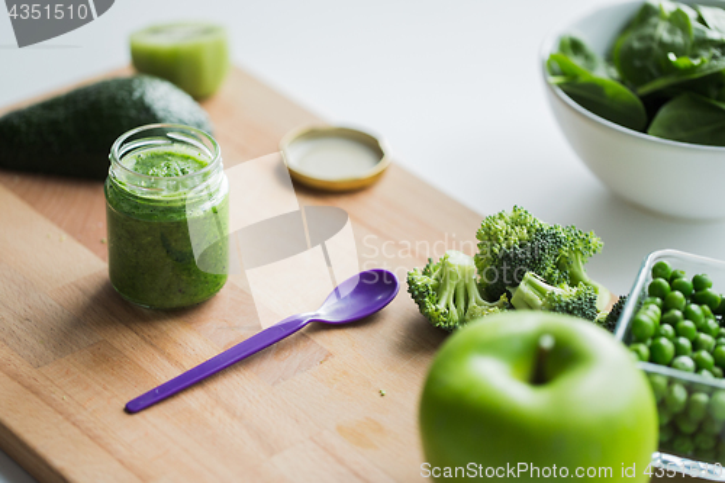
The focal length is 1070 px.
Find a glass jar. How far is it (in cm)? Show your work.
Position in the image: (167, 216)
Edge pixels: (164, 125), (168, 308)
Size in the image = sqrt((168 - 164)**2 + (308 - 125)**2) = 183 px
Real size ~ 7.6 cm
Depth = focal length * real size / size in the image = 1070 * 7.6 / 183 = 44.4 cm
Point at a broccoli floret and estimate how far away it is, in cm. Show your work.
Position in the image: (534, 253)
Edge pixels: (479, 245), (608, 290)
Size in the image = sqrt((608 - 479)**2 + (290 - 245)**2) = 137 px
Real size ~ 5.8 cm
Depth = focal length * real size / size in the image = 1070 * 5.8 / 137 = 45.3 cm
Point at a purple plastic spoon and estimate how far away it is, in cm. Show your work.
Position in the image: (329, 311)
Edge pixels: (126, 406), (396, 279)
Size in the image = sqrt((396 - 126)**2 + (406 - 279)**2) = 298 px
Real size ~ 13.0 cm
Depth = focal length * real size / size in the image = 1070 * 13.0 / 298 = 46.7 cm
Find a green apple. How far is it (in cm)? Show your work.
Position in the image: (535, 403)
Edge pixels: (422, 395), (654, 409)
Size in the image = sqrt((654 - 422)**2 + (409 - 395)**2) = 232 px
Real size ~ 7.6 cm
Depth = focal length * real size / size in the image = 1070 * 7.6 / 232 = 35.1 cm
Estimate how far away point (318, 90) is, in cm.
67.0
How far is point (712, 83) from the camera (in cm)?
48.9
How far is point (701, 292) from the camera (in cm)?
40.9
